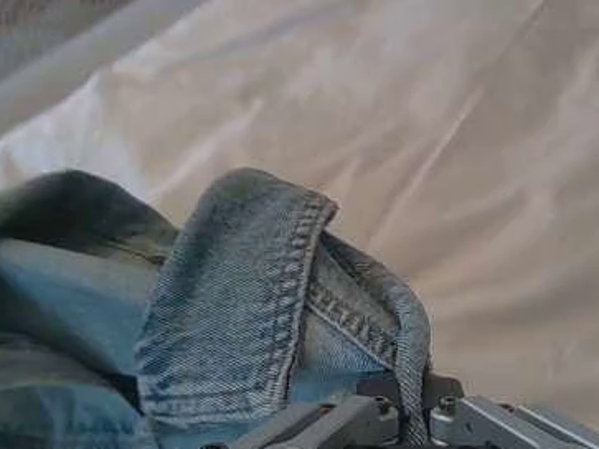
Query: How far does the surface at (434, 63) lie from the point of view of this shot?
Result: 0.708 m.
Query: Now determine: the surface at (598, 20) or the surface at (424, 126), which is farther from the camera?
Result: It would be the surface at (598, 20).
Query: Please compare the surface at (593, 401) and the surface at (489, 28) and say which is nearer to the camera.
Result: the surface at (593, 401)
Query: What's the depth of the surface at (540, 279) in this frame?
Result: Somewhere near 0.475 m.
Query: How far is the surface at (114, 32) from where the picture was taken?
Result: Its depth is about 1.306 m.
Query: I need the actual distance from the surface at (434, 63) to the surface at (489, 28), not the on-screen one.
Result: Roughly 0.100 m in a straight line.
